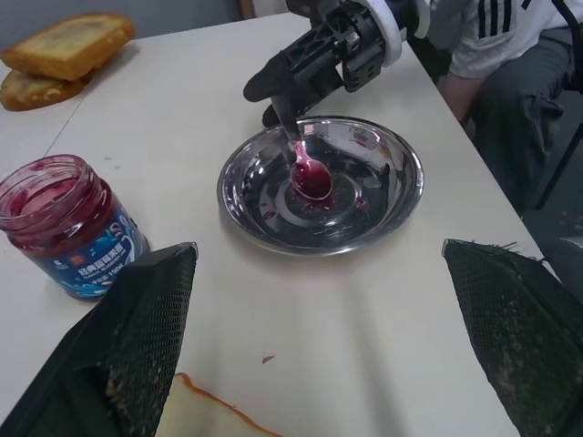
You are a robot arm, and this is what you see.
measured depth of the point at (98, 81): 0.467 m.
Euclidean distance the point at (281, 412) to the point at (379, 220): 0.126 m.
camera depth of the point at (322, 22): 0.258 m.
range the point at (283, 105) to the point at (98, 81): 0.330 m.
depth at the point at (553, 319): 0.062 m.
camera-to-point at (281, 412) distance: 0.170 m.
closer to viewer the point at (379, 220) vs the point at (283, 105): The point at (379, 220).
